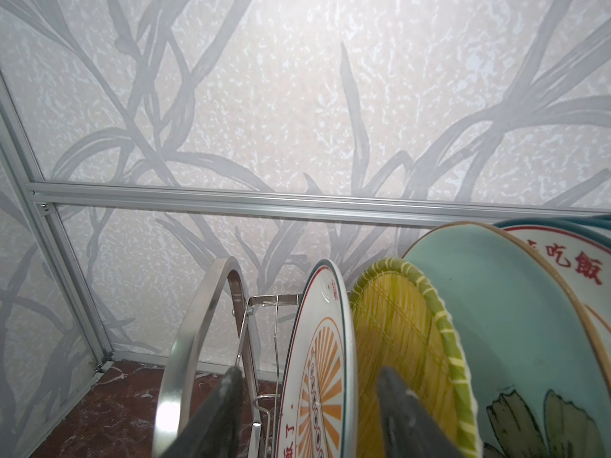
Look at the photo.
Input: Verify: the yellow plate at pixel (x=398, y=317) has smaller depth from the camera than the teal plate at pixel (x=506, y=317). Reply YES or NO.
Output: NO
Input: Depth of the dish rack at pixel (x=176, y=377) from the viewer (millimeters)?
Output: The depth is 128 mm.
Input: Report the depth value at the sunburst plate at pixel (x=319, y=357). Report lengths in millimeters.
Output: That's 194 mm.
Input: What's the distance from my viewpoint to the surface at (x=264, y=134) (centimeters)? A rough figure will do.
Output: Around 41 cm.
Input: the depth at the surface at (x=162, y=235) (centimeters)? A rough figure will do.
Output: Depth: 51 cm.
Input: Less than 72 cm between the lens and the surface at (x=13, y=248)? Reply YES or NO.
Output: YES
